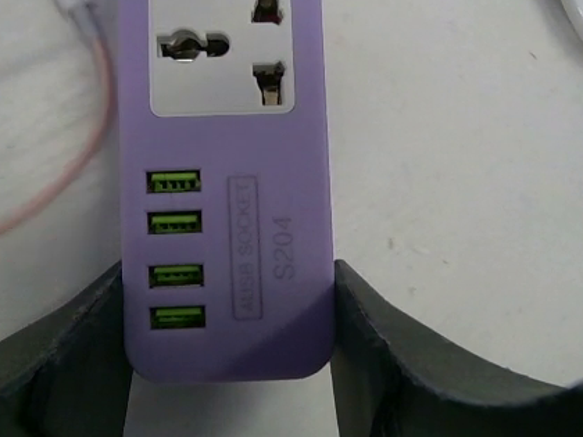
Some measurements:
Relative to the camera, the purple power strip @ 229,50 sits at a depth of 123 millimetres.
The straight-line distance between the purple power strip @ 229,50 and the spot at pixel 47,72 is 55 millimetres.
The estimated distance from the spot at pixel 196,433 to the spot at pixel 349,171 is 93 millimetres.
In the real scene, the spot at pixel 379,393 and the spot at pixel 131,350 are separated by 60 millimetres, point to point.
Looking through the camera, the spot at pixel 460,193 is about 200 millimetres away.
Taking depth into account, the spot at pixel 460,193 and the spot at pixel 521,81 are 55 millimetres apart.
